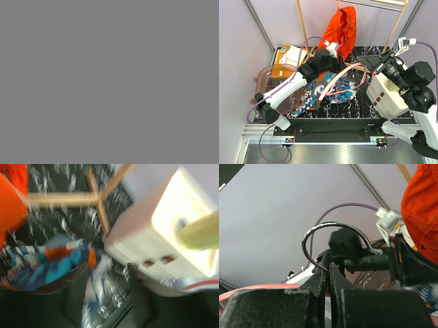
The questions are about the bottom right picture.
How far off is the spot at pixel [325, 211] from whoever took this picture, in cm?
84.5 cm
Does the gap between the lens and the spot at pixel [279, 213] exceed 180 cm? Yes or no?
No
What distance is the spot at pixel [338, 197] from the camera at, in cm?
86.2 cm
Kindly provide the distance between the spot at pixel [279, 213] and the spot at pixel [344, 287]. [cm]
76.0 cm
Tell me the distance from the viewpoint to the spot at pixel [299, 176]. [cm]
75.4 cm
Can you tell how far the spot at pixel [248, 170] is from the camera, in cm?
66.4 cm
